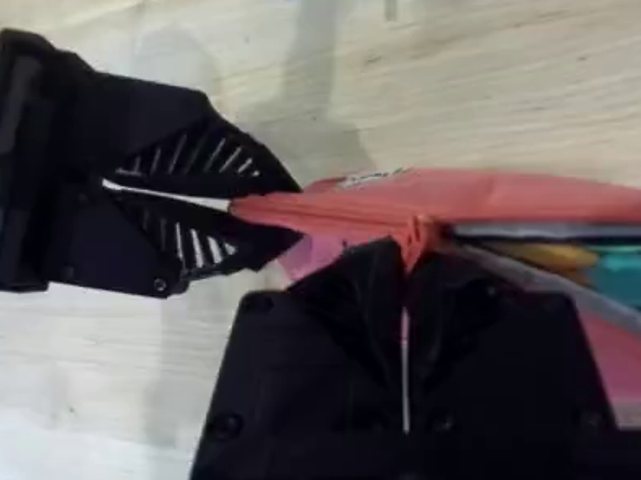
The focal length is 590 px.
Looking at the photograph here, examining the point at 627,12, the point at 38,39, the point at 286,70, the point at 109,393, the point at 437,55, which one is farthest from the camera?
the point at 109,393

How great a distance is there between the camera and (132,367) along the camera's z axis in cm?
43.9

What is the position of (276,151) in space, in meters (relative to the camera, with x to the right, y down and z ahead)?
(-0.027, -0.056, 0.380)

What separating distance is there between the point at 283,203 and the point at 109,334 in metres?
0.255

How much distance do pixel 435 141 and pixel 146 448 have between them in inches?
11.15

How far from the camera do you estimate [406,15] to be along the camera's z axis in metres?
0.333

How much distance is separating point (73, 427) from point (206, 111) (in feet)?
1.033

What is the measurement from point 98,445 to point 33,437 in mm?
74

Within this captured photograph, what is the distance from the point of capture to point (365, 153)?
34.3cm

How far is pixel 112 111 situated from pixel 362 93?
5.82 inches

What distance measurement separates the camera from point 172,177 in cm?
25.7

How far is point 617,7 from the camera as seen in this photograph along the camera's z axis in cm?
26.7

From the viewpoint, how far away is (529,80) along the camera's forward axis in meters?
0.290

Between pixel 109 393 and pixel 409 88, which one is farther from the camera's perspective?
pixel 109 393

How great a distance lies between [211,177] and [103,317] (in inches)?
9.54

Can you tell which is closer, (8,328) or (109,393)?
(109,393)

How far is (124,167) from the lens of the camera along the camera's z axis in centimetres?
25.4

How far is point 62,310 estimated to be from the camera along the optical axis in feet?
1.595

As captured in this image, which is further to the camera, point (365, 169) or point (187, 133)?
point (365, 169)

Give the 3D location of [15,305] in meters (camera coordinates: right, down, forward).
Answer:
(-0.243, 0.052, 0.520)

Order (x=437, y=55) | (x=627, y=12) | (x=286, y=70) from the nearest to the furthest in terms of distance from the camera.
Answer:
(x=627, y=12), (x=437, y=55), (x=286, y=70)

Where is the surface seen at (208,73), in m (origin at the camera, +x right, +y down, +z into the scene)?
(-0.076, -0.115, 0.419)

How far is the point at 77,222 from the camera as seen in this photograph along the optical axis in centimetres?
24.9
